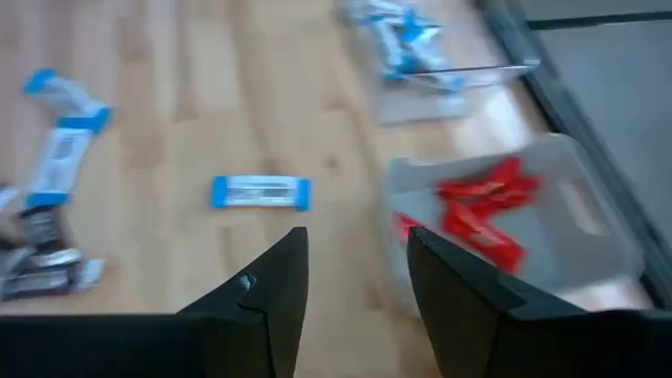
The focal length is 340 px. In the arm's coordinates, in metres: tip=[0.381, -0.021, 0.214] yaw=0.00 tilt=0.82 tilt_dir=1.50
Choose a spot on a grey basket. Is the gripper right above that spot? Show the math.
Grey basket: at (504, 227)
Going straight down, the gripper lands at: (327, 316)
Error right in the picture ≈ 0.185 m
Error up in the picture ≈ 0.090 m
Picture right, in the arm's axes = (cos(yaw), sin(yaw)) = (cos(0.00), sin(0.00)) = (1.000, 0.000)
Picture up, in the arm's axes = (-sin(yaw), cos(yaw)) = (0.000, 1.000)
Move = error right × picture right + error up × picture up = 0.185 × (1.000, 0.000) + 0.090 × (0.000, 1.000) = (0.185, 0.090) m
New position = tip + move = (0.381, -0.021) + (0.185, 0.090) = (0.566, 0.069) m
Distance to move = √(0.185² + 0.090²) = 0.206 m
Lined up (within 0.02 m)? 0.206 ≥ 0.02, so no
